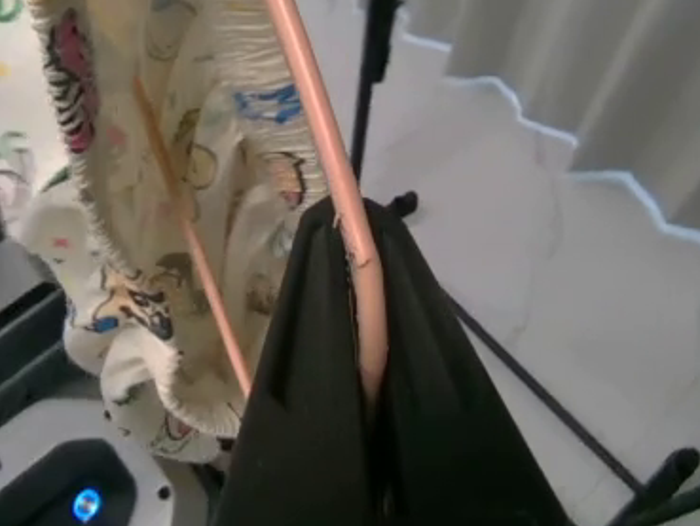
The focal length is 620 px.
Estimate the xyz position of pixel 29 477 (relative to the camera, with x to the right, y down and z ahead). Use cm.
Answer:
(-19.0, 12.7, 35.0)

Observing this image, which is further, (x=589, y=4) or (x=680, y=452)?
(x=589, y=4)

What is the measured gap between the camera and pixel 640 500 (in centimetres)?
107.8

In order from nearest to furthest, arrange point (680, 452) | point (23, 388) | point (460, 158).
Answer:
point (23, 388), point (680, 452), point (460, 158)

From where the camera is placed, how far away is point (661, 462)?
45.05 inches

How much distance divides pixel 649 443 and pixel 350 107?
978 mm

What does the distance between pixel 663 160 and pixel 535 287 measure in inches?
16.22

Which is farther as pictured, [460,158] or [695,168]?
[460,158]

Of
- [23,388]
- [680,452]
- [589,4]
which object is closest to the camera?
[23,388]

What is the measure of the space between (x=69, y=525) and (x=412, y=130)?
4.330ft

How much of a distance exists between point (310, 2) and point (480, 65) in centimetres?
55.3

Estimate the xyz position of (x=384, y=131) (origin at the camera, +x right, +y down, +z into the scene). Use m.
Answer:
(0.082, -0.327, 1.522)

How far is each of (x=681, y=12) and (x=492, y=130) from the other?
0.490 meters

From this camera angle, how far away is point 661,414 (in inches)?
47.03

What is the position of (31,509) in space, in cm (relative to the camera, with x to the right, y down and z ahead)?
(-18.8, 14.6, 34.9)

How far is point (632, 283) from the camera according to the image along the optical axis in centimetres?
134.4

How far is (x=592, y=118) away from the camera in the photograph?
1413 millimetres

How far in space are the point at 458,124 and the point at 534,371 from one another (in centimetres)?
65.8

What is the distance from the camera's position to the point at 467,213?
1407mm

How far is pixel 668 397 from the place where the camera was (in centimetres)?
121.2

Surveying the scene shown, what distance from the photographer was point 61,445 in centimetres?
35.5

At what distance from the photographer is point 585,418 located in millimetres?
1172

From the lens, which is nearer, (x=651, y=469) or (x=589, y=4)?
(x=651, y=469)
